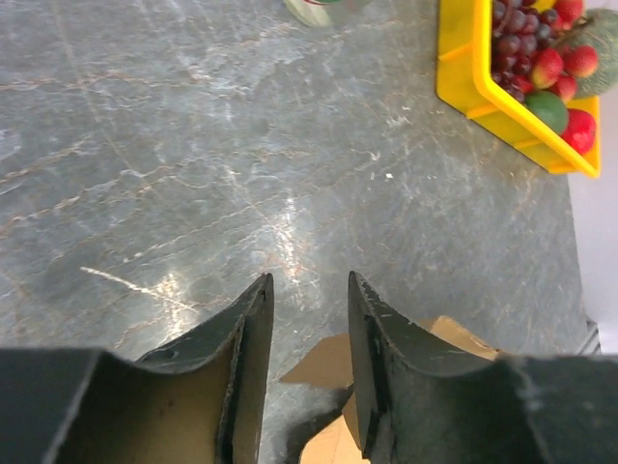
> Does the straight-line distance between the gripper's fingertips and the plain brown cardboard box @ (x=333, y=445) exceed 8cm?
Yes
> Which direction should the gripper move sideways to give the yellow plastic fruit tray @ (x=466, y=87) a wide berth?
left
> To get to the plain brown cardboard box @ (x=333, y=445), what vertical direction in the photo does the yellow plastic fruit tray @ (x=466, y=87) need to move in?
down
